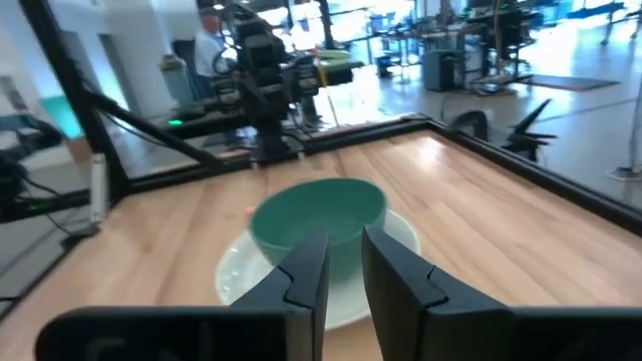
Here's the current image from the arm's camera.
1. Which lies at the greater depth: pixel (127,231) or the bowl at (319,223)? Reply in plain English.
That would be pixel (127,231).
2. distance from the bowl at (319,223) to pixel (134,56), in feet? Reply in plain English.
Roughly 17.2 feet in a straight line.
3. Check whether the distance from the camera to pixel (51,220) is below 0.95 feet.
no
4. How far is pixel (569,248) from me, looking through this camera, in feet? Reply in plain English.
Roughly 1.1 feet from the viewpoint.
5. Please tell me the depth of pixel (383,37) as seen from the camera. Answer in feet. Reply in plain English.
About 15.0 feet.
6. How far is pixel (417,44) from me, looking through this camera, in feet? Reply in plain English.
Its depth is about 15.4 feet.
